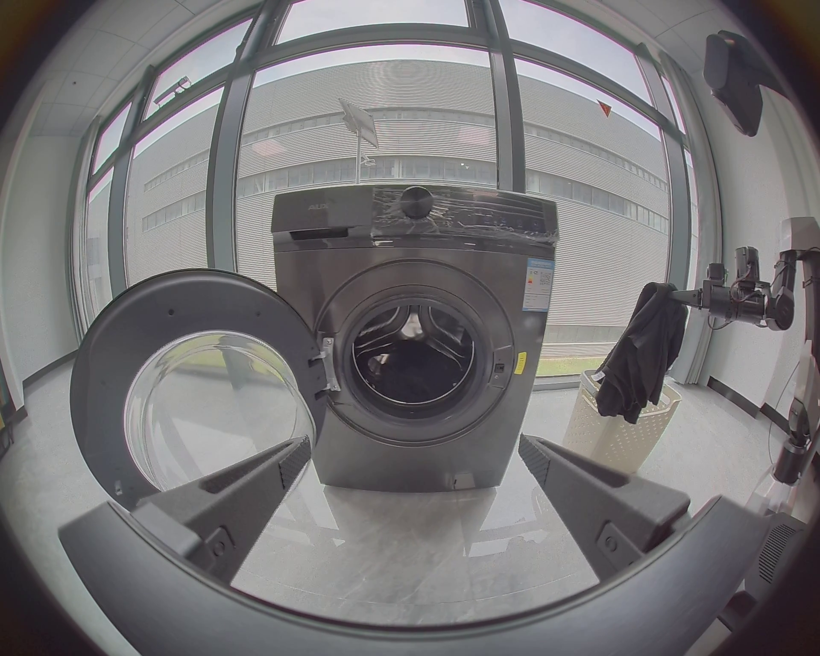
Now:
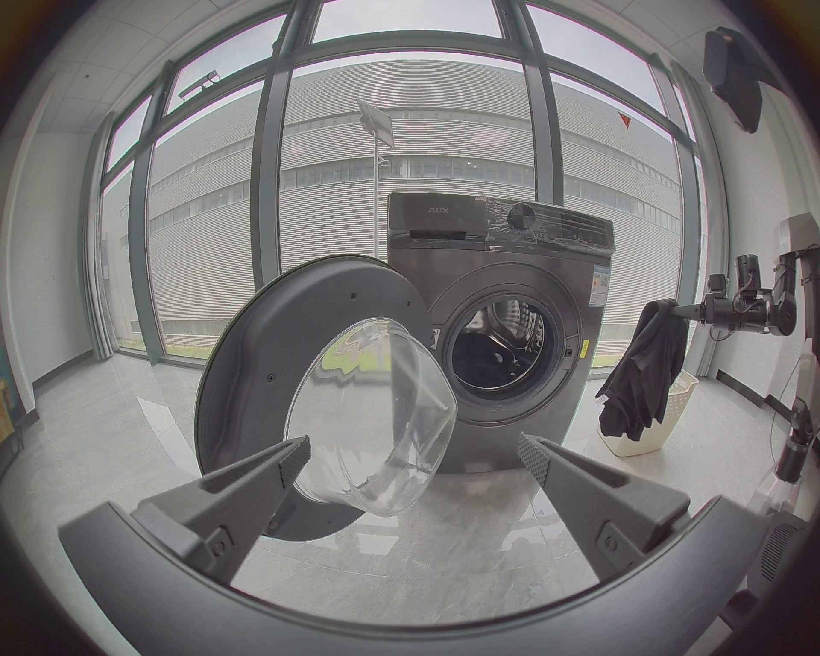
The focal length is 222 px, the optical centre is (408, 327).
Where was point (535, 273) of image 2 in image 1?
[442, 270]
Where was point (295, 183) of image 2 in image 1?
[249, 187]
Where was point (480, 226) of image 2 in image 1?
[364, 219]
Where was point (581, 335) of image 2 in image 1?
[514, 346]
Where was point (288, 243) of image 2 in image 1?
[243, 246]
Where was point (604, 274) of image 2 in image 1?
[545, 269]
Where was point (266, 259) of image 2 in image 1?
[220, 263]
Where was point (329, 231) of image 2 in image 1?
hidden
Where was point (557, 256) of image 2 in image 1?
[471, 248]
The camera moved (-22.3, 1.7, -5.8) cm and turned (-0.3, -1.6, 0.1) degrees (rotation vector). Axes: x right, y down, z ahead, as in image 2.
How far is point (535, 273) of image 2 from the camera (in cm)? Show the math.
Same point in image 1: (442, 270)
Lens distortion: too large to triangulate
Depth ≈ 47.4 cm
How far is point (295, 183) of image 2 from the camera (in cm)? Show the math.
Same point in image 1: (249, 187)
Lens distortion: too large to triangulate
Depth ≈ 100.5 cm
